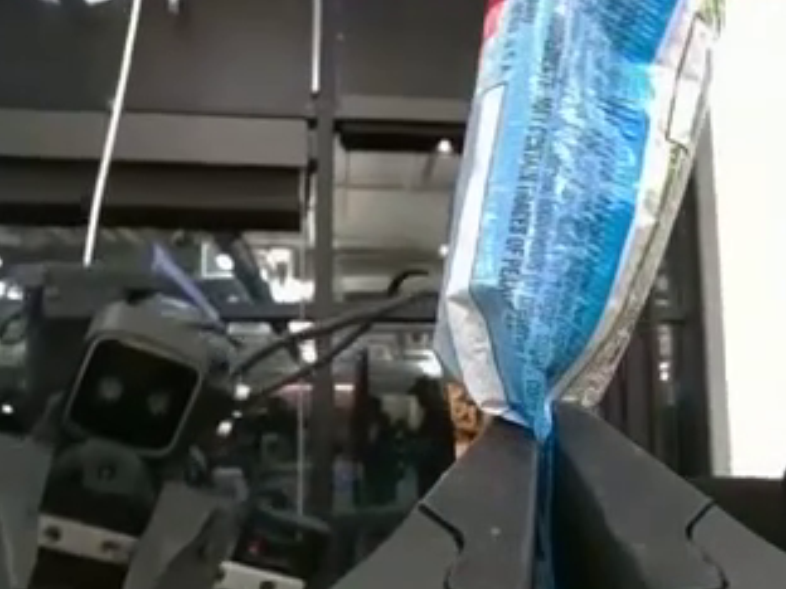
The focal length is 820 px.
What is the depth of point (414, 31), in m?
2.47
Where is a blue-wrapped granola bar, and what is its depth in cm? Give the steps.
Pixel: (583, 137)
Opposite edges: (471, 115), (690, 162)
Span in the image = √((690 − 471)² + (162 − 115)²) = 224 px
Physical span ≈ 3.2 cm
Depth = focal length × physical span / span in the image = 820 × 3.2 / 224 = 11.7 cm
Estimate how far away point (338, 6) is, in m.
2.49
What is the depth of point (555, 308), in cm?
10.7
